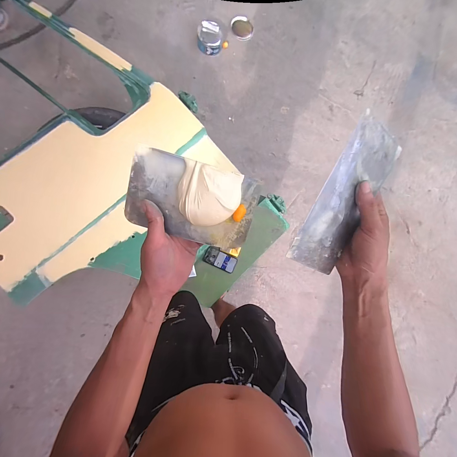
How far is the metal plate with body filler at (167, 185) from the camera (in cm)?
30.2
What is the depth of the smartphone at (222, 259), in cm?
103.1
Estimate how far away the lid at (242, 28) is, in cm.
144.3
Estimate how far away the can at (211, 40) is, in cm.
135.4
